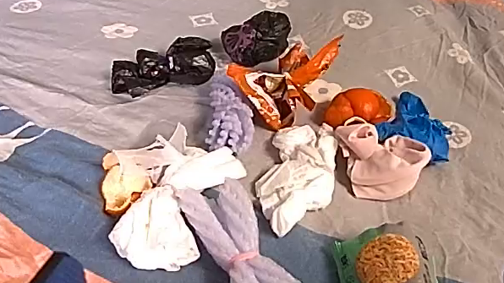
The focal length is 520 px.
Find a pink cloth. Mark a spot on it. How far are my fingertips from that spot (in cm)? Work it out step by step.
Where the fingertips would meet: pixel (292, 244), depth ≈ 13.1 cm
Pink cloth: pixel (385, 173), depth ≈ 45.7 cm
Ahead = object depth - fingertip depth = 45.7 - 13.1 = 32.6 cm
Right of the fingertips ≈ 8.2 cm
Down from the fingertips ≈ 2.3 cm
Total distance = √(ahead² + right² + down²) = √(32.6² + 8.2² + 2.3²) = 33.7 cm
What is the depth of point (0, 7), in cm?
66.4
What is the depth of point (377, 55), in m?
0.693
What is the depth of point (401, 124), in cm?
53.7
